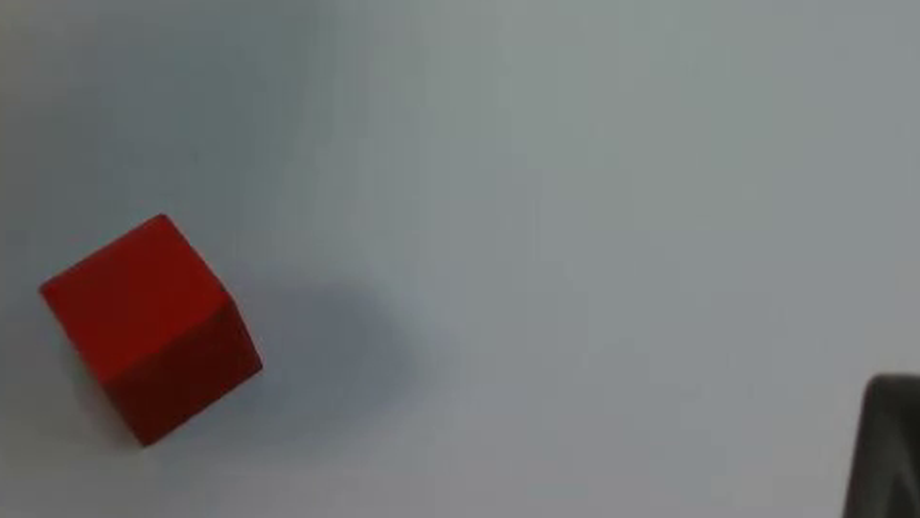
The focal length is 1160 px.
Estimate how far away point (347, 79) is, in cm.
53.1
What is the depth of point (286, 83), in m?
0.532
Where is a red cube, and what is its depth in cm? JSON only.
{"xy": [144, 309], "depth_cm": 39.8}
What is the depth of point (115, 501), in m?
0.413
